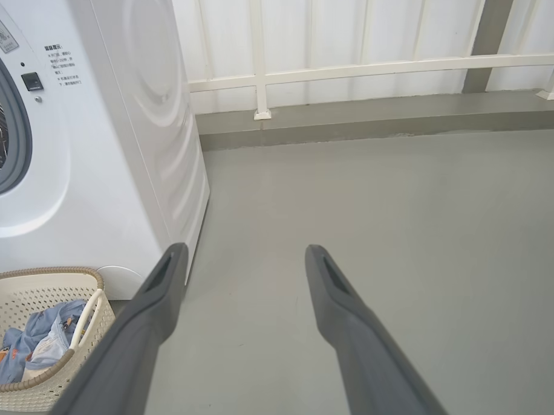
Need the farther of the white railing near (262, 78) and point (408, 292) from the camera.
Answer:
the white railing near (262, 78)
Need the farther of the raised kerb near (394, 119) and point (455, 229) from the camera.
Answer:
the raised kerb near (394, 119)
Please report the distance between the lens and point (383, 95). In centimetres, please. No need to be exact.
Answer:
132 cm
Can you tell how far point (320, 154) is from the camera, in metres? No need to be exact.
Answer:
1.10 m
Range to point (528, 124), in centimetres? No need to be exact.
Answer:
112 cm
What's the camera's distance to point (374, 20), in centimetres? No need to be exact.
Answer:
107 cm
